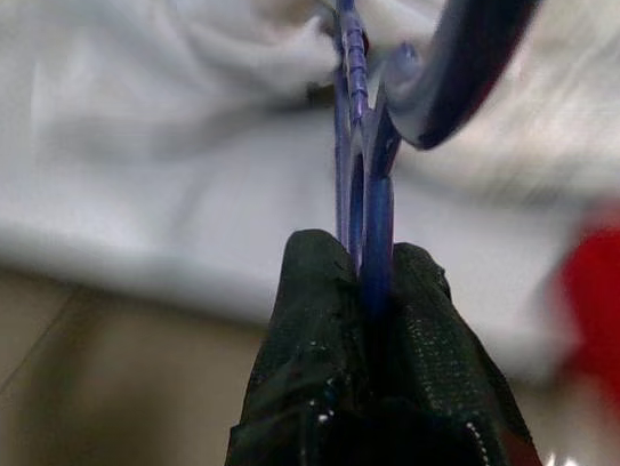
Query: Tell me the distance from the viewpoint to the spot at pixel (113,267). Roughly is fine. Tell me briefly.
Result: The spot at pixel (113,267) has a depth from the camera of 0.21 metres.
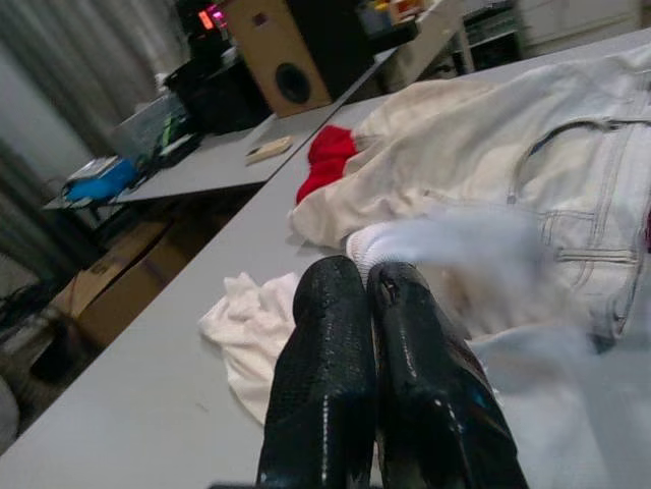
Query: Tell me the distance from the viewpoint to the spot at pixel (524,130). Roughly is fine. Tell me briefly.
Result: The spot at pixel (524,130) has a depth from the camera of 0.44 metres.
